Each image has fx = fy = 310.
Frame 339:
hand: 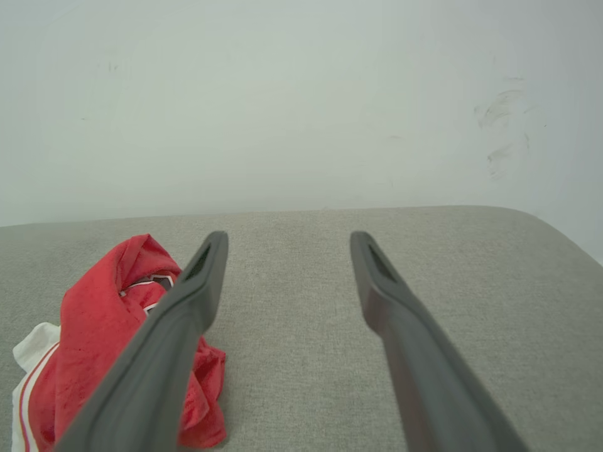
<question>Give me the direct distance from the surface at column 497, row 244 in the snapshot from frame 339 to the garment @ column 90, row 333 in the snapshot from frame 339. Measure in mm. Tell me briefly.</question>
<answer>Roughly 446 millimetres.</answer>
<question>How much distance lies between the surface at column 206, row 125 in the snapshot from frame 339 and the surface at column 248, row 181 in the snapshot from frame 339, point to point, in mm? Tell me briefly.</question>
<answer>They're about 147 millimetres apart.</answer>
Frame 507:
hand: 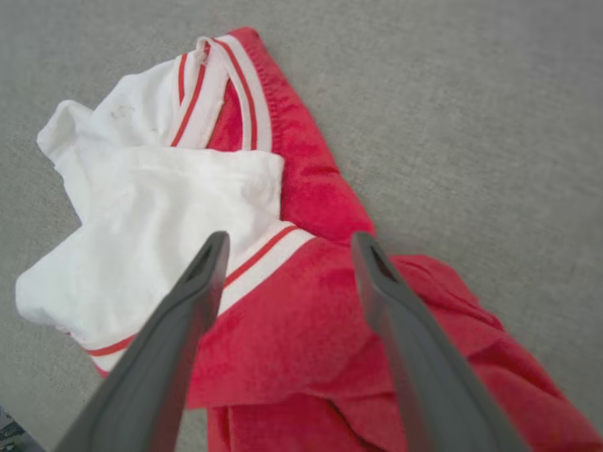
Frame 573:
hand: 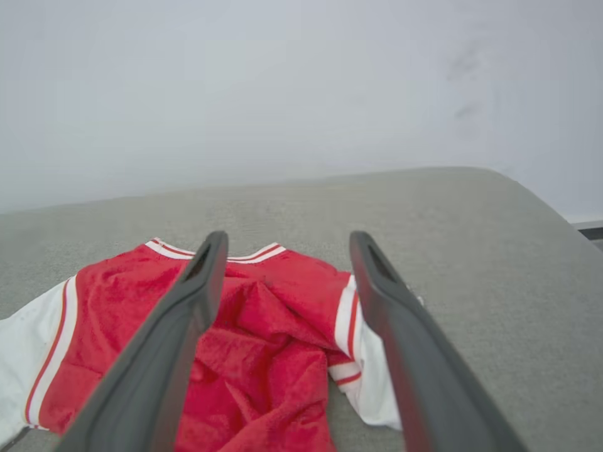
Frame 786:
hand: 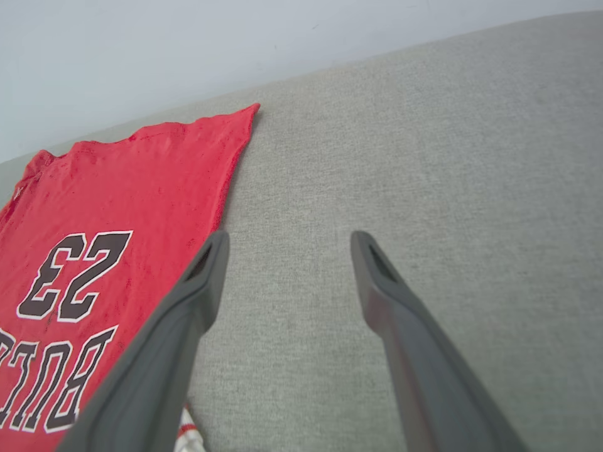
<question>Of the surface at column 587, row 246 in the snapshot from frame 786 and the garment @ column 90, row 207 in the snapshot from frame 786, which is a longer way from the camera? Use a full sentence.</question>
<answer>The garment @ column 90, row 207 in the snapshot from frame 786 is more distant.</answer>
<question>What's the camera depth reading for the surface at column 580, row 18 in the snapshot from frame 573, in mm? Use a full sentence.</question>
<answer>The camera is 510 millimetres from the surface at column 580, row 18 in the snapshot from frame 573.</answer>
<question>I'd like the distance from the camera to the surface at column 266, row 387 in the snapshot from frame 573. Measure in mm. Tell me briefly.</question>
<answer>I'd say 198 millimetres.</answer>
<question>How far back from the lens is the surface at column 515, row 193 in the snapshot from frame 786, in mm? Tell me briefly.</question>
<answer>About 198 millimetres.</answer>
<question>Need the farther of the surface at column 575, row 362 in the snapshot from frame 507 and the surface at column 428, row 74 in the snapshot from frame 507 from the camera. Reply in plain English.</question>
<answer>Looks like the surface at column 428, row 74 in the snapshot from frame 507.</answer>
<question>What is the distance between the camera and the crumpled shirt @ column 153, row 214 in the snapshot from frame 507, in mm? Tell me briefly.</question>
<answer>Its depth is about 143 millimetres.</answer>
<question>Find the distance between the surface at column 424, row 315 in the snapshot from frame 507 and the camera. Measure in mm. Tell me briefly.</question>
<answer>76 millimetres or so.</answer>
